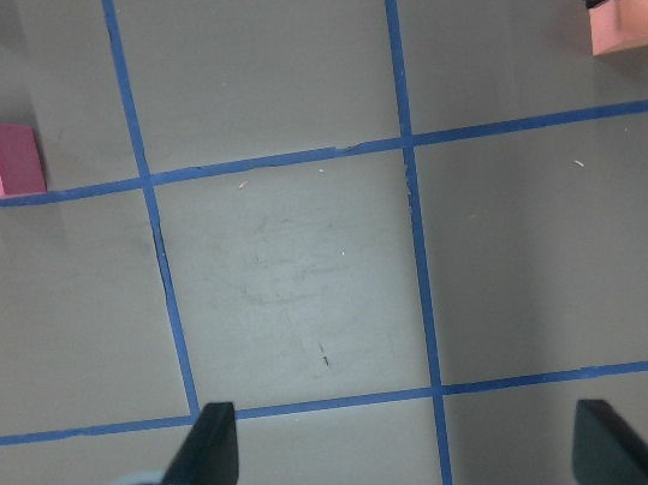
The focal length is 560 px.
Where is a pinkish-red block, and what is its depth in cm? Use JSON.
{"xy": [6, 167], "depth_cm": 46.5}
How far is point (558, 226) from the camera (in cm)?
50.8
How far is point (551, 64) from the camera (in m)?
0.48
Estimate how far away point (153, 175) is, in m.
0.51
